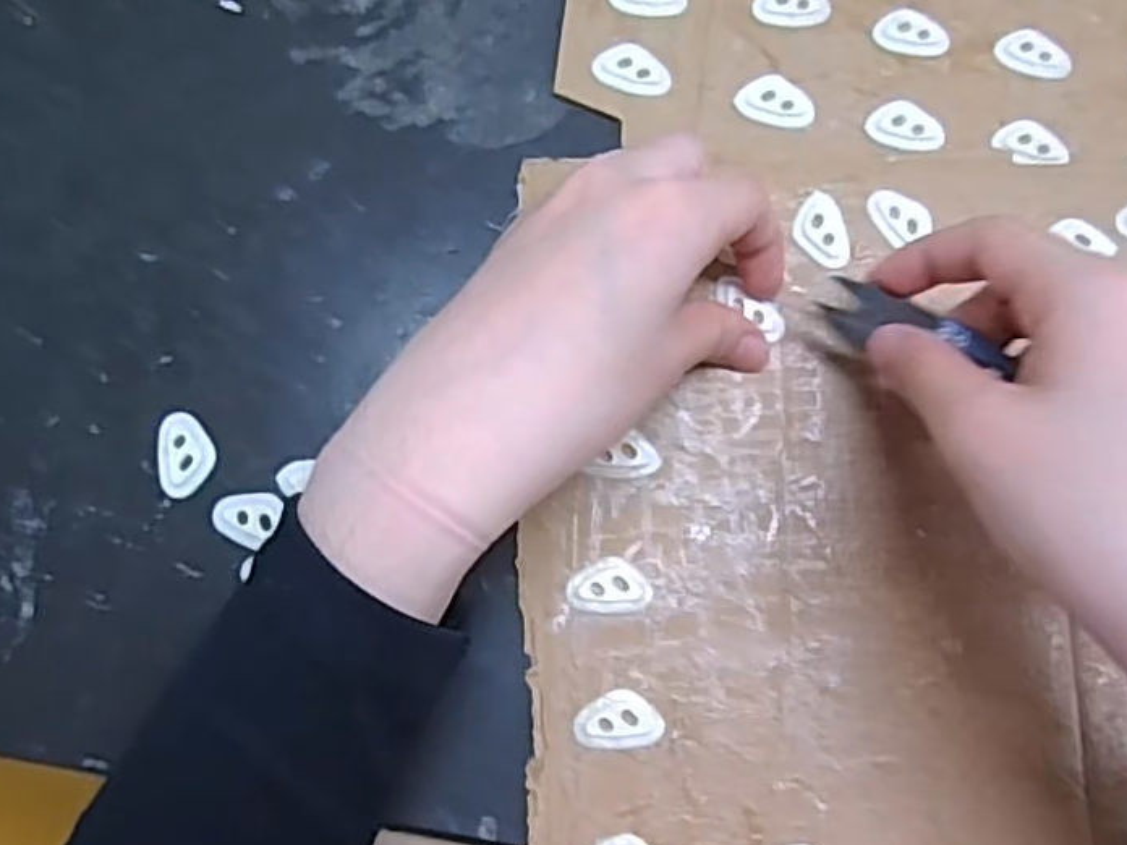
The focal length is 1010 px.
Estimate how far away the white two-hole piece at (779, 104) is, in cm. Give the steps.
Edges: (735, 95), (814, 118)
True size ~ 2.8 cm
Size in the image = sqrt((814 - 735)**2 + (118 - 95)**2) = 82 px
Distance from the camera = focal length * true size / size in the image = 1010 * 2.8 / 82 = 34.5 cm
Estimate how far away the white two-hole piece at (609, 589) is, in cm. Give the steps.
Edges: (565, 589), (651, 586)
True size ~ 2.6 cm
Size in the image = sqrt((651 - 565)**2 + (589 - 586)**2) = 86 px
Distance from the camera = focal length * true size / size in the image = 1010 * 2.6 / 86 = 30.5 cm
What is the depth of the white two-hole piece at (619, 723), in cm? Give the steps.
Edges: (573, 723), (666, 723)
True size ~ 2.7 cm
Size in the image = 666 - 573 = 93 px
Distance from the camera = focal length * true size / size in the image = 1010 * 2.7 / 93 = 29.3 cm
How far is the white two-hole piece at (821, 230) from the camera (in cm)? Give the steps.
Edges: (821, 191), (821, 266)
True size ~ 2.5 cm
Size in the image = 266 - 191 = 75 px
Distance from the camera = focal length * true size / size in the image = 1010 * 2.5 / 75 = 33.7 cm
